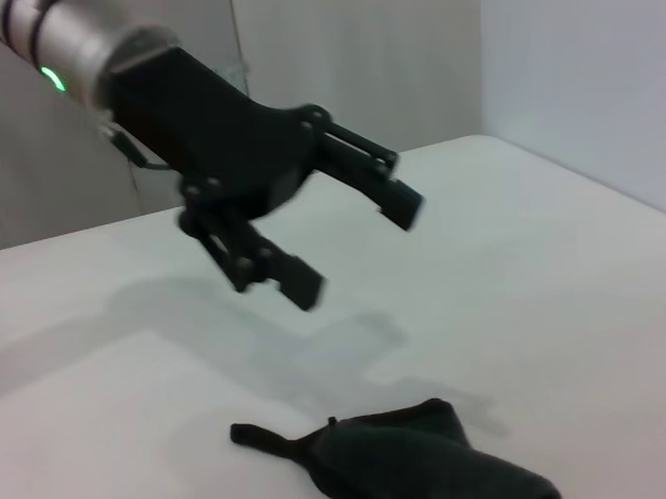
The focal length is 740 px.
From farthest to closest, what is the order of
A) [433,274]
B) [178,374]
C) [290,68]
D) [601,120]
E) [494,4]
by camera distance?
[290,68], [494,4], [601,120], [433,274], [178,374]

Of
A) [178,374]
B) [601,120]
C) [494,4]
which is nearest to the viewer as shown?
[178,374]

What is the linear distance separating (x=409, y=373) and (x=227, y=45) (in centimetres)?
124.2

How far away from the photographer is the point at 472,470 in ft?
1.169

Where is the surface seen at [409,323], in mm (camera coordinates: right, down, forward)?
(53, 52, 520)

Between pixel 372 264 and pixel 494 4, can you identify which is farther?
pixel 494 4

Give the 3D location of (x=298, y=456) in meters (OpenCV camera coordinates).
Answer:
(-0.019, 0.112, 0.402)

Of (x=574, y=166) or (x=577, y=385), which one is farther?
(x=574, y=166)

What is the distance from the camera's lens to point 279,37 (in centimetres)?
153.2

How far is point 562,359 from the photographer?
1.526 ft

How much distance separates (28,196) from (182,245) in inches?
43.16

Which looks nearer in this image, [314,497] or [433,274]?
[314,497]

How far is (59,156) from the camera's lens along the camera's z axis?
1608 mm

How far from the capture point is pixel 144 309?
58.2 cm

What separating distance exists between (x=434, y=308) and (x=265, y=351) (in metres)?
0.125

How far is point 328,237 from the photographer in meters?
0.657

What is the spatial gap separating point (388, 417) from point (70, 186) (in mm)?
1381

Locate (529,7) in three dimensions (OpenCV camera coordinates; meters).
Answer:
(0.190, -0.235, 0.728)

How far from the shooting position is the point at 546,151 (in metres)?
0.756

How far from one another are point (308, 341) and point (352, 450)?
0.147m

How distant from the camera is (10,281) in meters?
0.647

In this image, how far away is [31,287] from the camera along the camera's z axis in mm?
634

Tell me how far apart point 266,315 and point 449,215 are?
208mm
